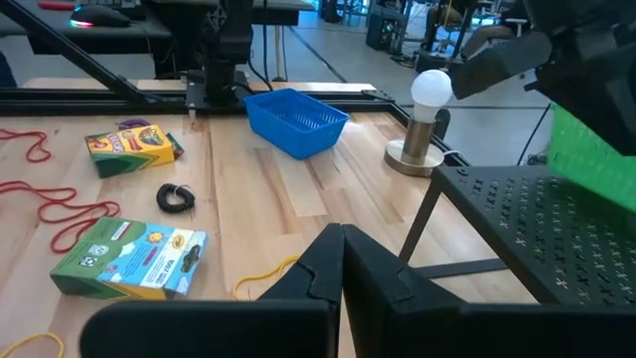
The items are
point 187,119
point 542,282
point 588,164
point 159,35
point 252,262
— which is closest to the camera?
point 542,282

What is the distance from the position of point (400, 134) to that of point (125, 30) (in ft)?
2.37

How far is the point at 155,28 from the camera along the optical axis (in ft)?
2.77

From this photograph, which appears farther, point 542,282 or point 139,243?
point 139,243

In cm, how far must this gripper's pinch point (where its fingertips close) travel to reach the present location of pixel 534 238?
16.6

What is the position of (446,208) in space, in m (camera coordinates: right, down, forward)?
(0.187, 0.039, 0.456)

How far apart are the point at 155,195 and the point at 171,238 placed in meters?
0.11

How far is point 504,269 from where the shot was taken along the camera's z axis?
1.220 feet

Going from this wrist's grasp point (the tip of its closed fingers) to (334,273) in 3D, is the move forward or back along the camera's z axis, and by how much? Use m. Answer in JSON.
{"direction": "back", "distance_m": 0.039}

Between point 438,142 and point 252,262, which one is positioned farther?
point 438,142

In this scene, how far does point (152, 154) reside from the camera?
0.44 metres

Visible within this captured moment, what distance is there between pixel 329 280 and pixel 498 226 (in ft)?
0.63

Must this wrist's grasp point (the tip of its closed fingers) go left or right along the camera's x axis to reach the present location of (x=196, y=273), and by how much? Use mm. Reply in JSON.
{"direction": "left", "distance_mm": 127}

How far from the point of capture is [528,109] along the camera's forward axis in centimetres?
353.4

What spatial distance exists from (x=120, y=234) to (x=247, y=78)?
49.8 cm

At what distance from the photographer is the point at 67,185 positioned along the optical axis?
1.301ft

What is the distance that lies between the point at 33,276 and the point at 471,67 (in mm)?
398

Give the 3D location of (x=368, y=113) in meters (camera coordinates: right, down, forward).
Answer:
(0.117, -0.147, 0.709)

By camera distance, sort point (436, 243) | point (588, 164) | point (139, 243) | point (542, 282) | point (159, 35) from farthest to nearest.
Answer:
point (159, 35) → point (436, 243) → point (139, 243) → point (588, 164) → point (542, 282)

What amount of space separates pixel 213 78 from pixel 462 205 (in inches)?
19.63

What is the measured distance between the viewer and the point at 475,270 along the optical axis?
1.193 ft

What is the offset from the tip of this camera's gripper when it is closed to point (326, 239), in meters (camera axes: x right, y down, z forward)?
(-0.007, -0.002, -0.018)

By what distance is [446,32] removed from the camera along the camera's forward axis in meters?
4.43

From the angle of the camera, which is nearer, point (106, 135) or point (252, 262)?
point (252, 262)

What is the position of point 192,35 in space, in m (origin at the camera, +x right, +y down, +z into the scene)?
(-0.320, -0.379, 0.835)

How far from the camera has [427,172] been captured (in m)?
0.51

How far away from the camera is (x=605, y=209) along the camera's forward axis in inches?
9.70
